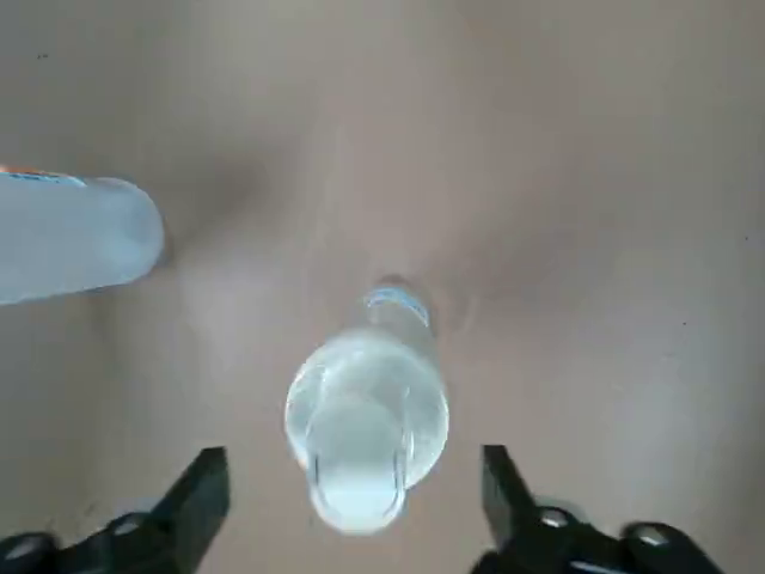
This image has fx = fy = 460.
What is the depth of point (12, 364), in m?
0.412
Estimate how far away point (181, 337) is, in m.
0.401
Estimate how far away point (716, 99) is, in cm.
35.5
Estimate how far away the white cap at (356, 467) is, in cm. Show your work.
Real size ≈ 4.5 cm
Edges: (356, 398), (356, 533)
Size in the image = 533 - 398 = 135 px
Depth = focal length · real size / size in the image = 460 · 4.5 / 135 = 15.3 cm
